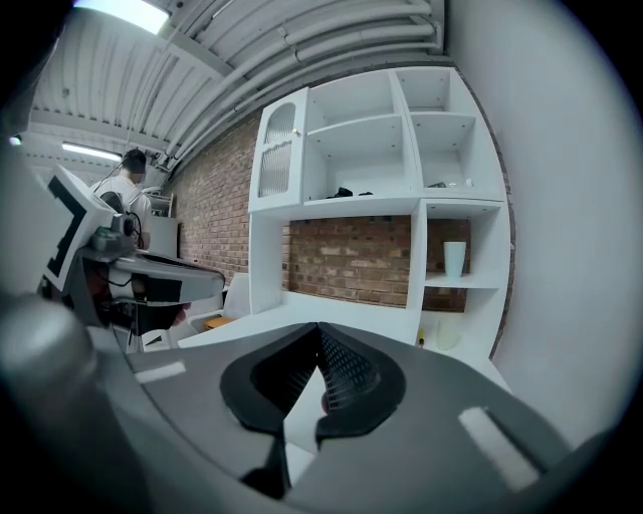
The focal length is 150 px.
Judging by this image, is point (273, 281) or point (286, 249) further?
point (286, 249)

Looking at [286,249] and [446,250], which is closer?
[446,250]

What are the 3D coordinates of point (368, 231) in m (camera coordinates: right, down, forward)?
(0.249, -0.102, 0.764)

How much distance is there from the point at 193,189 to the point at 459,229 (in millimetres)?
2796

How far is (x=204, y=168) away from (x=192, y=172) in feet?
1.600

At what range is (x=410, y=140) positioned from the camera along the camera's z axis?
1.297 feet

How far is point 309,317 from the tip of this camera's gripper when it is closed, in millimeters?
675

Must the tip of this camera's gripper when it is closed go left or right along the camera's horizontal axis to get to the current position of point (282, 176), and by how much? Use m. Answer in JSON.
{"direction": "left", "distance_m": 0.153}

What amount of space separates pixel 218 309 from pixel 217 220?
2.855 ft

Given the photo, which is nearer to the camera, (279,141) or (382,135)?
(382,135)

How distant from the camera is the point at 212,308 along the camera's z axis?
997 millimetres

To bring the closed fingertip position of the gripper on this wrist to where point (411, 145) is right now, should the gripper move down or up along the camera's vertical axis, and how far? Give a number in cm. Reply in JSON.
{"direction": "up", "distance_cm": 40.4}

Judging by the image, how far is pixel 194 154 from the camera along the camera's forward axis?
5.844 ft

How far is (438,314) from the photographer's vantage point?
53.8cm

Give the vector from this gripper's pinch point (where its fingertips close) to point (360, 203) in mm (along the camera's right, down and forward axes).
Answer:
(145, -218, 395)

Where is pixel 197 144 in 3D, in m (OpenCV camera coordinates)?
(-1.684, -1.466, 1.459)

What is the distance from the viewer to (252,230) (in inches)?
27.07

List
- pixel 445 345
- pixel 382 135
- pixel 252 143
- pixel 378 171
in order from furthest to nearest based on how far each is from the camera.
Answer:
1. pixel 252 143
2. pixel 378 171
3. pixel 382 135
4. pixel 445 345

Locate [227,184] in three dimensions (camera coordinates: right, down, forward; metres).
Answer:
(-0.915, -0.658, 1.284)

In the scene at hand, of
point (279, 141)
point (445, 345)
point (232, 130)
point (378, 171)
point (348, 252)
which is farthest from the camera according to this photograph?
point (232, 130)

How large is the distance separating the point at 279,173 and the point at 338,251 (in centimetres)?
49.5

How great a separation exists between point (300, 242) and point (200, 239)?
1.426 m

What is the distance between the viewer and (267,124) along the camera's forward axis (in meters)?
0.636

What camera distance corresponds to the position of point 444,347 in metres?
0.376

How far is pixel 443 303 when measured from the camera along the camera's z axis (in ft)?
1.986

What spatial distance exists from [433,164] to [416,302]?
0.629m

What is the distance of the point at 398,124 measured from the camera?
44.2 centimetres
